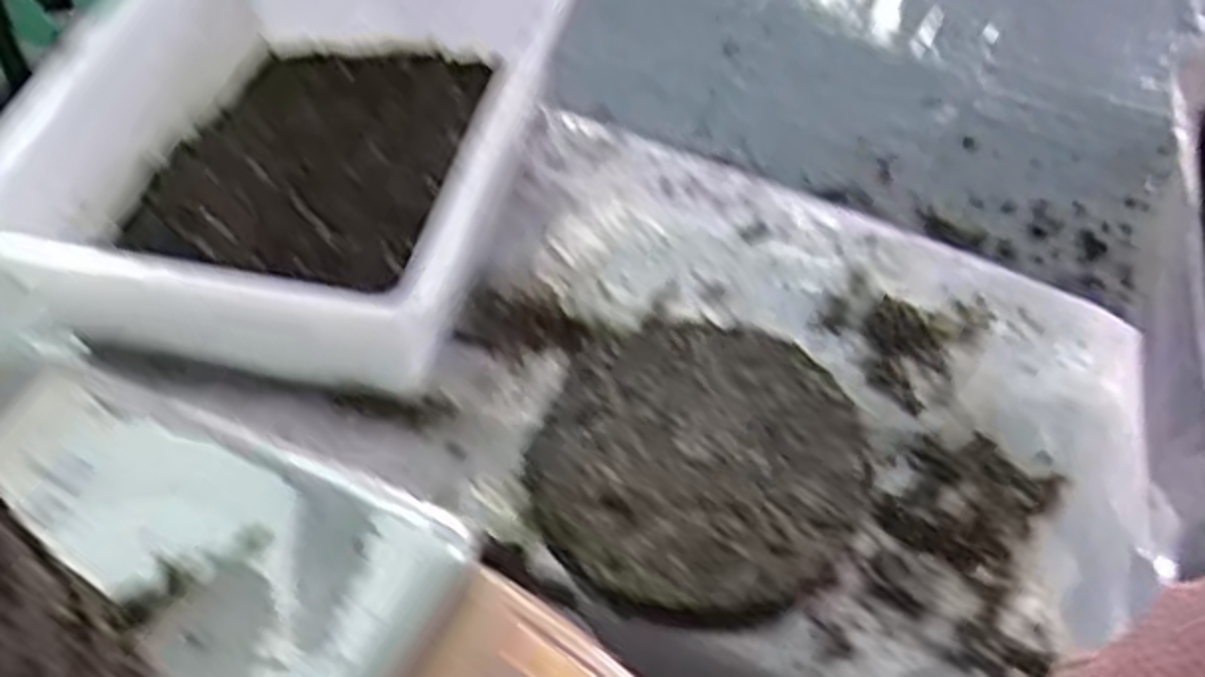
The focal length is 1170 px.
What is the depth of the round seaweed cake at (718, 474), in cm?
68.7
